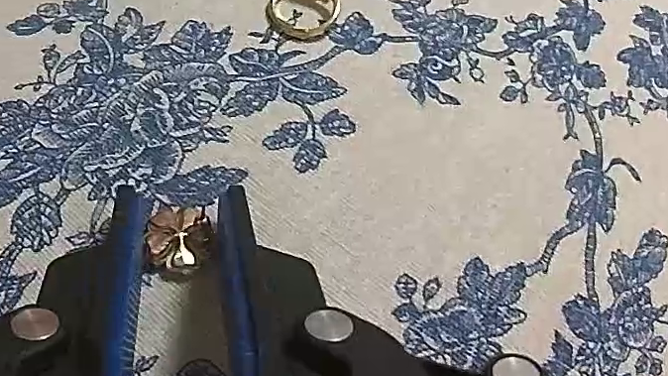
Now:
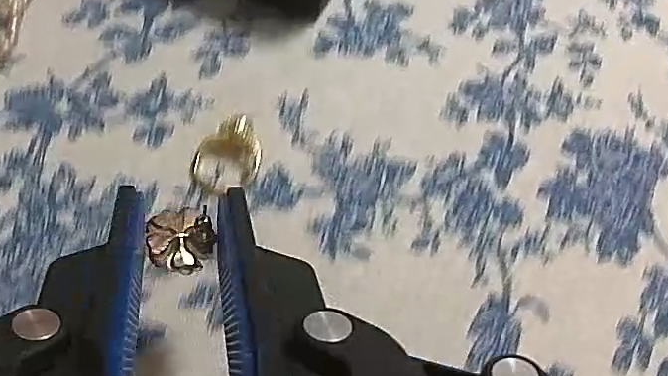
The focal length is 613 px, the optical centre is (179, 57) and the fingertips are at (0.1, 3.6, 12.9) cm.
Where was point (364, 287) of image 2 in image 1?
[456, 134]
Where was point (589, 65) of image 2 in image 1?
out of view
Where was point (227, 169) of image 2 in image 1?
[304, 13]
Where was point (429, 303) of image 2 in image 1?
[524, 152]
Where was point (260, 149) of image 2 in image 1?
out of view
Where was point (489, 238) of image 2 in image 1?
[575, 97]
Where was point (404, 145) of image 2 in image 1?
[483, 2]
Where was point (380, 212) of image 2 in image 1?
[465, 62]
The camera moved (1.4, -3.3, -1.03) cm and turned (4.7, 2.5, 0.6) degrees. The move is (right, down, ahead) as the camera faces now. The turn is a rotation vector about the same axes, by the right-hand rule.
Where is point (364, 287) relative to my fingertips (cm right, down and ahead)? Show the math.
Match in image 1: (456, 134)
Lens distortion: too large to triangulate
Depth ~ 15.6 cm
Right of the camera ~ 5.1 cm
Down from the camera ~ 6.4 cm
From the fingertips = (right, down, depth) - fingertips = (5.1, 6.4, 15.6) - (0.1, 3.6, 12.9) = (5.0, 2.8, 2.7) cm
Between the fingers? no
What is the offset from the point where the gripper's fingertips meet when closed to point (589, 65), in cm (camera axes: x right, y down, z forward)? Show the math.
Match in image 1: out of view, so can't triangulate
Depth ~ 22.3 cm
Right of the camera ~ 17.8 cm
Down from the camera ~ 0.4 cm
From the fingertips = (right, down, depth) - fingertips = (17.8, 0.4, 22.3) - (0.1, 3.6, 12.9) = (17.7, -3.2, 9.4) cm
Between the fingers? no
